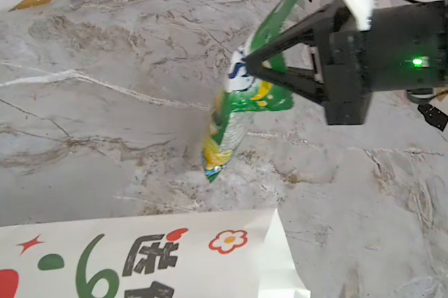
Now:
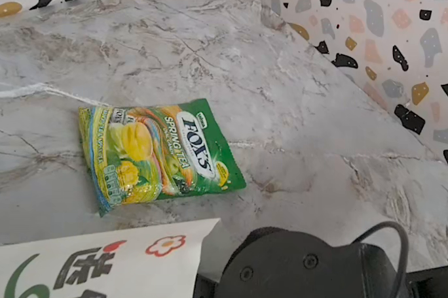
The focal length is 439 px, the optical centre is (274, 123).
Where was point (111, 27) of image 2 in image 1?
[139, 17]
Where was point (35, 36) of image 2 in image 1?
[67, 24]
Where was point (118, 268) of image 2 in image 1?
moved
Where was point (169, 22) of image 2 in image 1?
[195, 13]
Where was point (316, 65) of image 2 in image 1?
hidden
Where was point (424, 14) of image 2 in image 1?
out of view
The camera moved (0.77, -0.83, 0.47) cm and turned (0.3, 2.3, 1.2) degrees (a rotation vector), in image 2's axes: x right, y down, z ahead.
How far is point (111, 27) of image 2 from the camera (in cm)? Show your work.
Same point in image 1: (139, 17)
Lens distortion: small, but non-square pixels can throw off triangulation
Depth ≈ 62.4 cm
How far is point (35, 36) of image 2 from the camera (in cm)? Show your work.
Same point in image 1: (67, 24)
Lens distortion: small, but non-square pixels can throw off triangulation
Depth ≈ 56.8 cm
